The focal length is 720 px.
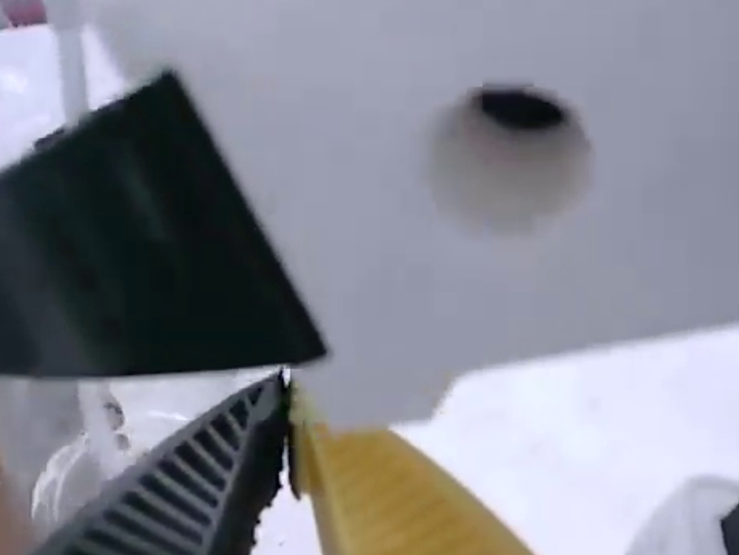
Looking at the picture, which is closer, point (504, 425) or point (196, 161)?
point (196, 161)

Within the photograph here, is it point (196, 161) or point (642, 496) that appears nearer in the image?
point (196, 161)

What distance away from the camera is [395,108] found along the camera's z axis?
62mm

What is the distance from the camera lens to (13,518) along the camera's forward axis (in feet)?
0.71

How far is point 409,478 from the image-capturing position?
0.10 metres

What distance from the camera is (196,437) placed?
0.11 meters

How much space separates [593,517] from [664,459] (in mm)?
44

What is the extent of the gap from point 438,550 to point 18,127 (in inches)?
15.02

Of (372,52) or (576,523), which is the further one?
(576,523)

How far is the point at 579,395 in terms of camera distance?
30.2cm

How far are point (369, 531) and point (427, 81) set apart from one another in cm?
6.0

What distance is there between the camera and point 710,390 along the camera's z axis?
314 millimetres

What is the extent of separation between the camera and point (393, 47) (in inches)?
2.36

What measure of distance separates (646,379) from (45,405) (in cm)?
24.0

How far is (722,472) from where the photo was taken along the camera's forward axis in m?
0.28

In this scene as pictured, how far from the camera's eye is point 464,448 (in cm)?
27.4

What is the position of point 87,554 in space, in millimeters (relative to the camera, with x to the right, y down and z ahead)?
(-34, 33, 85)

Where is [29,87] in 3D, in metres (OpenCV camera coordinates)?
(-0.204, -0.114, 0.425)

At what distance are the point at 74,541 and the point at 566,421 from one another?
23.4 centimetres

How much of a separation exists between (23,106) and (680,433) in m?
0.38

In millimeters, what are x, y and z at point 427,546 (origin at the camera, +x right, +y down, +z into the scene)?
(7, 34, 92)
